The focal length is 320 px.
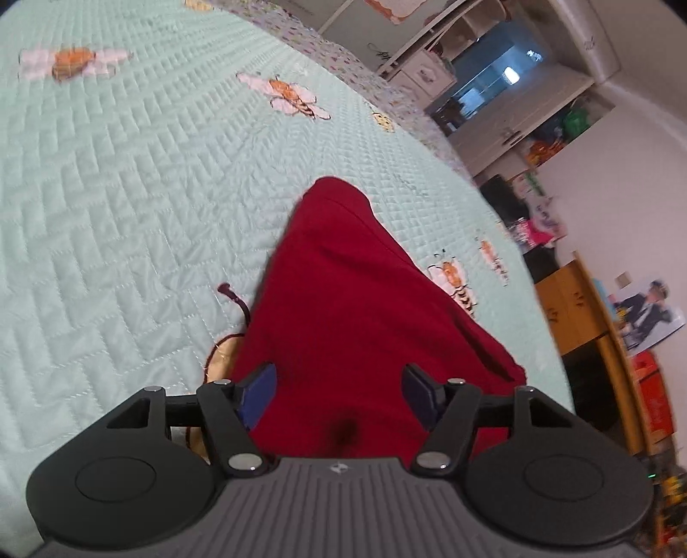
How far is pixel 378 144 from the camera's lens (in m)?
0.567

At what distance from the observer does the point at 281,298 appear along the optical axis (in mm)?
198

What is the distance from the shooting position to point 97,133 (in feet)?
0.562

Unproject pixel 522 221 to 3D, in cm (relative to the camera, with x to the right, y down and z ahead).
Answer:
(111.0, -41.4, 166.0)

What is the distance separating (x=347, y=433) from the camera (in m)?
0.166

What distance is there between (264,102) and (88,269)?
1.098 feet

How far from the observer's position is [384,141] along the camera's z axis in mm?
608

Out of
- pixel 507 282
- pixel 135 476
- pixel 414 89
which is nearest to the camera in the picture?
pixel 135 476

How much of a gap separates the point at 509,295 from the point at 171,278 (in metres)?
0.652

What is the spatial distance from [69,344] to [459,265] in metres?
0.513

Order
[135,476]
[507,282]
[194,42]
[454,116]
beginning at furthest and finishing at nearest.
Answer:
[454,116] → [507,282] → [194,42] → [135,476]

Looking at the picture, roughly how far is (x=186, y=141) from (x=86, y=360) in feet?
0.658

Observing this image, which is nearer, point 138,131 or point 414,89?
point 138,131

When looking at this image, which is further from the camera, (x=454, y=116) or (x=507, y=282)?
(x=454, y=116)

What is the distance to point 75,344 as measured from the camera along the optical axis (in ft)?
0.368

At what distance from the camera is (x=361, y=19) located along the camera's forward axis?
1.567 metres

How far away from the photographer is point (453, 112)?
110.56 inches

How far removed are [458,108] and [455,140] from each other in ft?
1.399

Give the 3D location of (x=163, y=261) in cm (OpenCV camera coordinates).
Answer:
(-10.2, -1.7, 16.9)

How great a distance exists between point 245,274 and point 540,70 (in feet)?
11.311

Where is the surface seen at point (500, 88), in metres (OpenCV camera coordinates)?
(1.625, -2.015, 2.410)

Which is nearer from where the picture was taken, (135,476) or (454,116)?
(135,476)

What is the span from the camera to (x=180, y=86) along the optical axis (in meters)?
0.266
